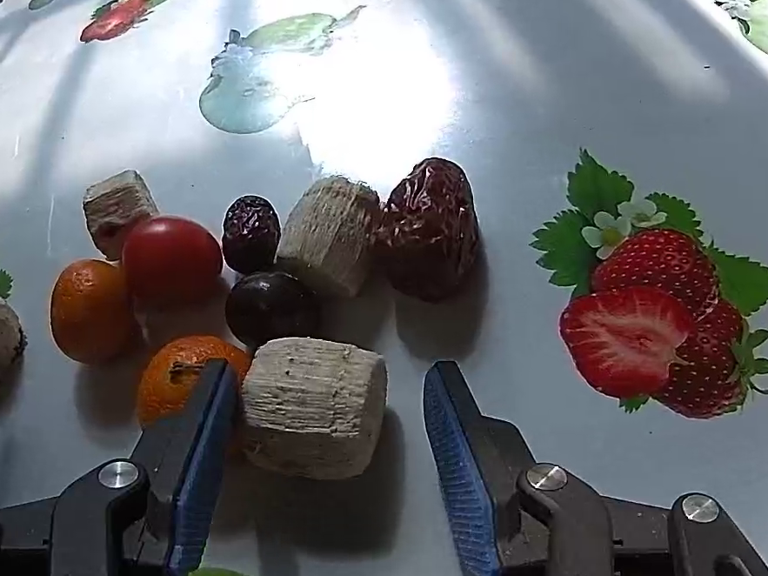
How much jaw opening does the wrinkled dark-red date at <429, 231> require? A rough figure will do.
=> 3 centimeters.
